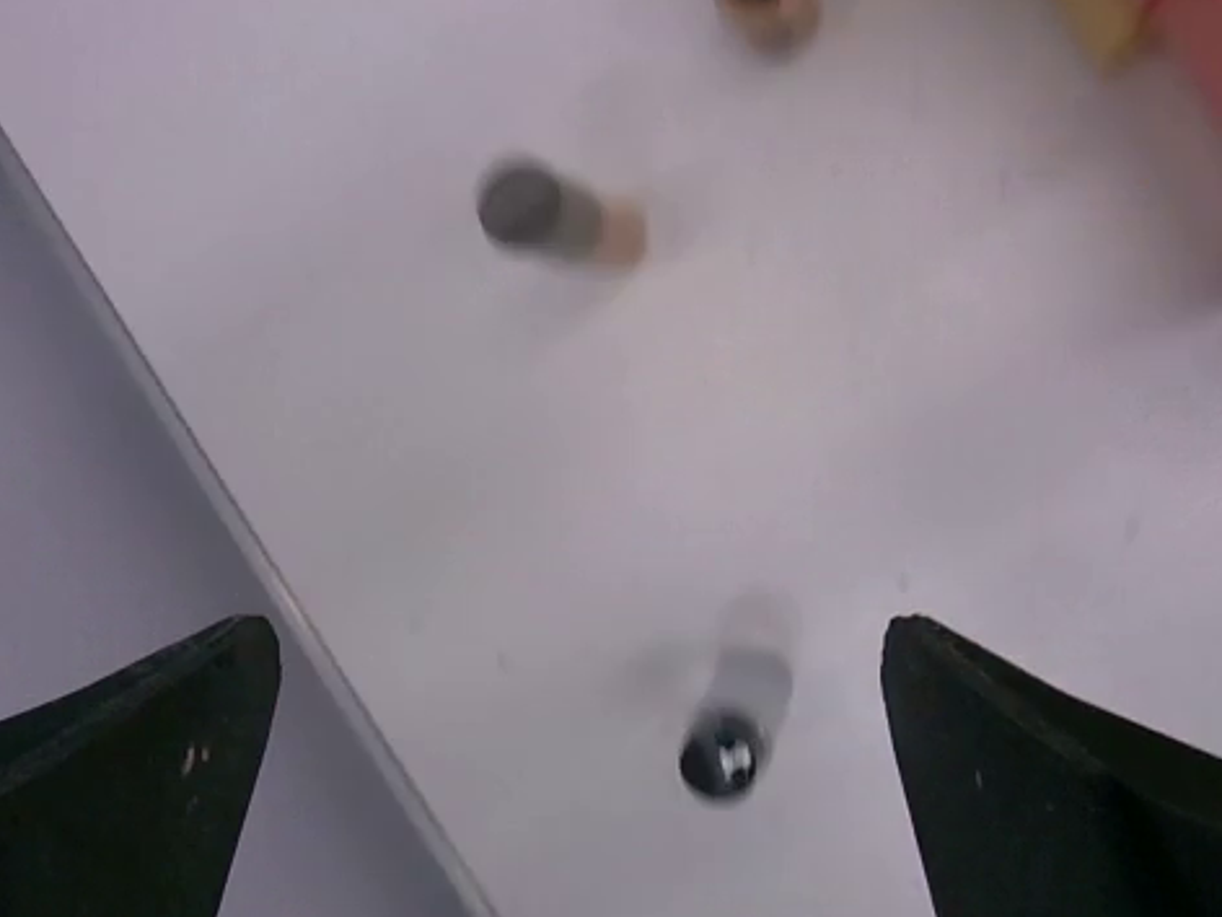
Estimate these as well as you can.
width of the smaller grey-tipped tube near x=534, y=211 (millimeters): 27
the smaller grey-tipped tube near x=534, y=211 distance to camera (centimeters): 32.9
